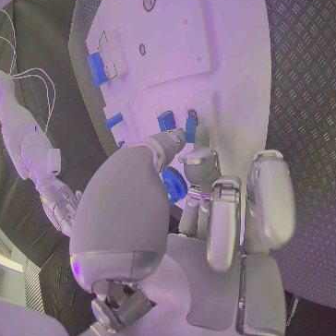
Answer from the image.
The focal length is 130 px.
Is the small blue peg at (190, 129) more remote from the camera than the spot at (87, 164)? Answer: no
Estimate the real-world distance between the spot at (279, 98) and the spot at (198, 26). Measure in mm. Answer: approx. 87 millimeters
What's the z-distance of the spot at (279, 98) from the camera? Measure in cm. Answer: approx. 7.3 centimeters
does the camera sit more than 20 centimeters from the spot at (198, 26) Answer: no
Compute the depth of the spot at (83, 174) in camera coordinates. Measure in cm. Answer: approx. 116.6 centimeters
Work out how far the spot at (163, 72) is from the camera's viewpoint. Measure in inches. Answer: approx. 5.2 inches
